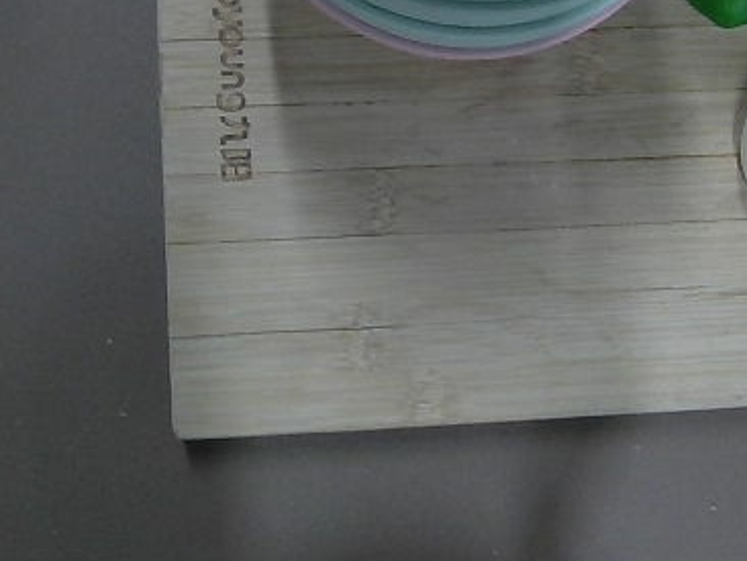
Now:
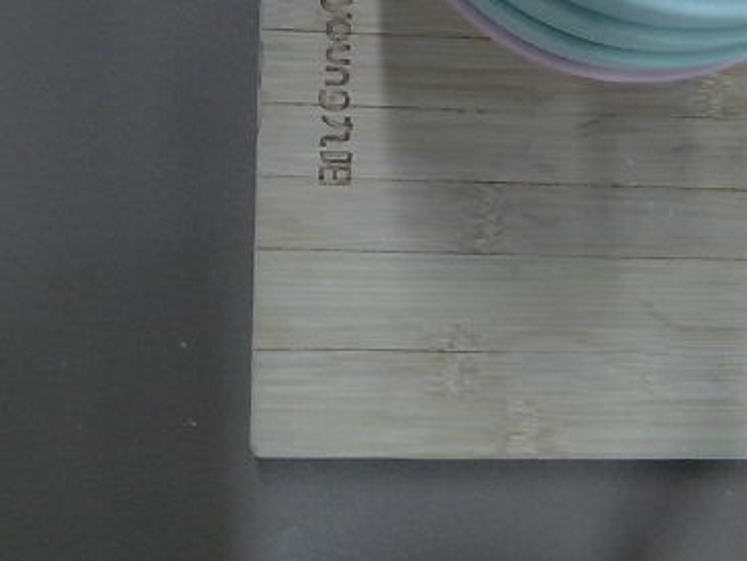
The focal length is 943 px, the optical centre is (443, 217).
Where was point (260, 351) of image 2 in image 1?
[176, 340]
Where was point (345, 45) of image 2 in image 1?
[238, 51]
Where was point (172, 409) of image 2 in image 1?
[102, 401]
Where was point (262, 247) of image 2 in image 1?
[172, 243]
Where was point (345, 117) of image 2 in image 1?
[243, 116]
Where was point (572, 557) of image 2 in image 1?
[490, 519]
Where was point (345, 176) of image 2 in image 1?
[246, 171]
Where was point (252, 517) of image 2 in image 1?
[183, 499]
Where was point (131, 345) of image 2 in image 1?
[60, 344]
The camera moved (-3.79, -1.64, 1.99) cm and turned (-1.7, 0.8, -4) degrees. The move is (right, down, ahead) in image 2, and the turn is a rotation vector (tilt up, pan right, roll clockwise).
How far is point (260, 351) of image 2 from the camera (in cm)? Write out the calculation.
In image 1: (176, 340)
Lens distortion: small
Corrected for the turn = (176, 340) rotated by (1.7, -0.8, 4) degrees = (156, 293)
Shift in x = 156 − 260 = -104 px
Pixels from centre = 156 − 443 = -287 px
Depth = (focal length × move right − pixels from centre × move ahead) ÷ shift = (943 × (-3.79) − (-287) × 1.99) ÷ (-104) = (-3573.97 − (-571.13)) ÷ (-104) = -3002.84 ÷ (-104) = 28.9 cm
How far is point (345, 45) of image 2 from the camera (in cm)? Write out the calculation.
In image 1: (238, 51)
Lens distortion: small
Corrected for the turn = (238, 51) rotated by (1.7, -0.8, 4) degrees = (236, 7)
Shift in x = 236 − 345 = -109 px
Pixels from centre = 236 − 443 = -207 px
Depth = (focal length × move right − pixels from centre × move ahead) ÷ shift = (943 × (-3.79) − (-207) × 1.99) ÷ (-109) = (-3573.97 − (-411.93)) ÷ (-109) = -3162.04 ÷ (-109) = 29.0 cm
